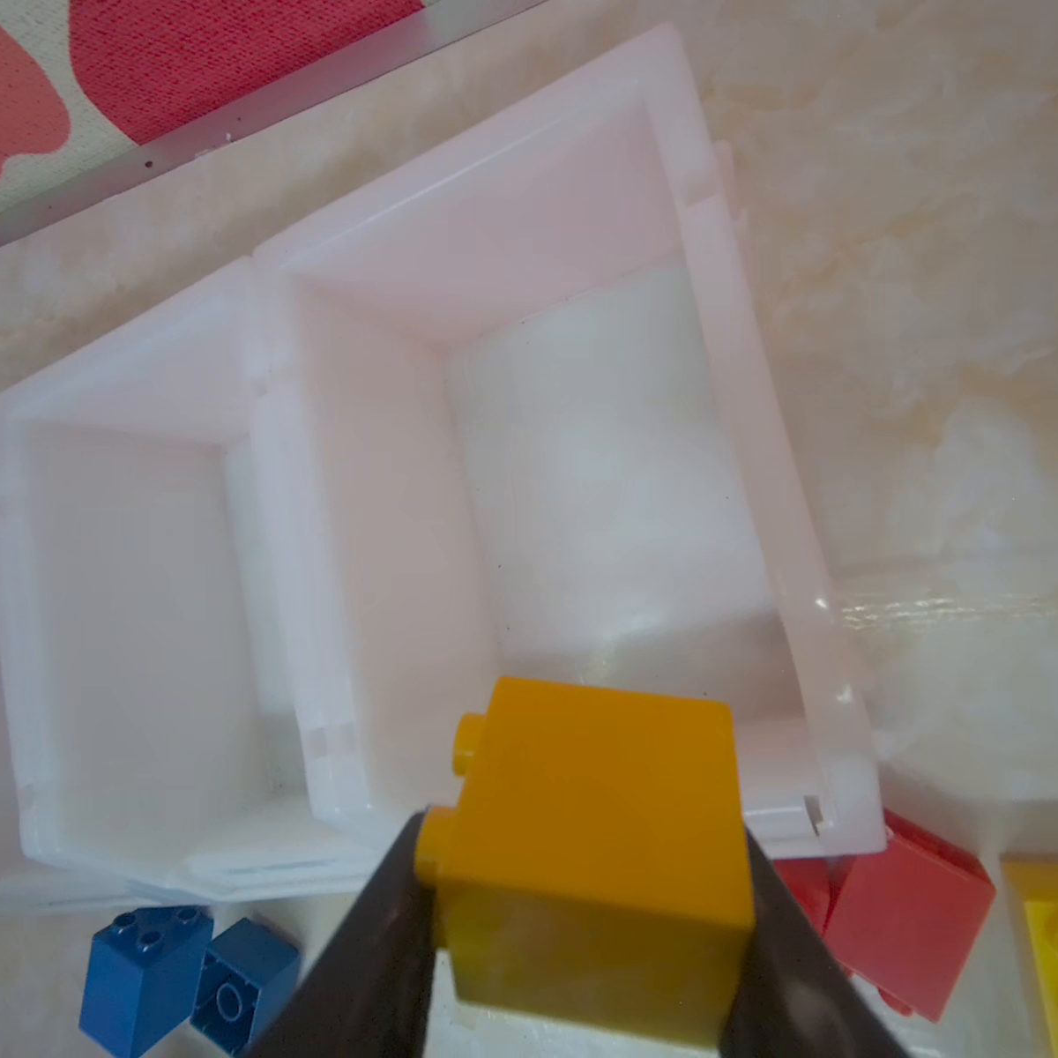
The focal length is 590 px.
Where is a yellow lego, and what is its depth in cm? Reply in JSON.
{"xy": [581, 865], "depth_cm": 7.2}
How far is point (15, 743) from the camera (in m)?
0.191
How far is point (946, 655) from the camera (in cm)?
17.0
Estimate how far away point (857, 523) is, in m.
0.179
